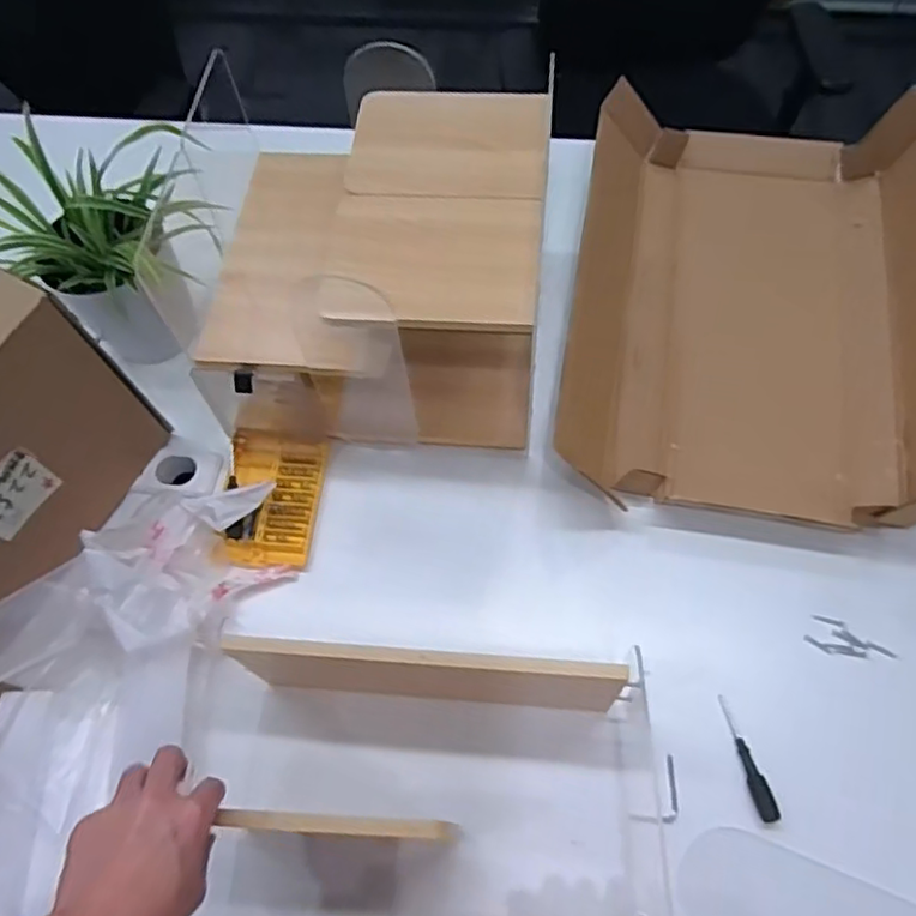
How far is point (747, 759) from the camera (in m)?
0.698
